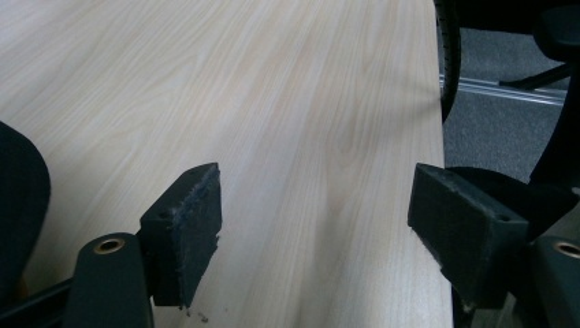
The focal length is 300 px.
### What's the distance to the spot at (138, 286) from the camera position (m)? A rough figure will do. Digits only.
0.06

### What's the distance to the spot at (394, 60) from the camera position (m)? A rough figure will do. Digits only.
0.29

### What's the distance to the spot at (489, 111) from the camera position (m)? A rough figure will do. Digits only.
1.15

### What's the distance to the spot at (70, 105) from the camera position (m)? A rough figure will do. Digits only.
0.26

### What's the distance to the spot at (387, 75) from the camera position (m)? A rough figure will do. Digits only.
0.27

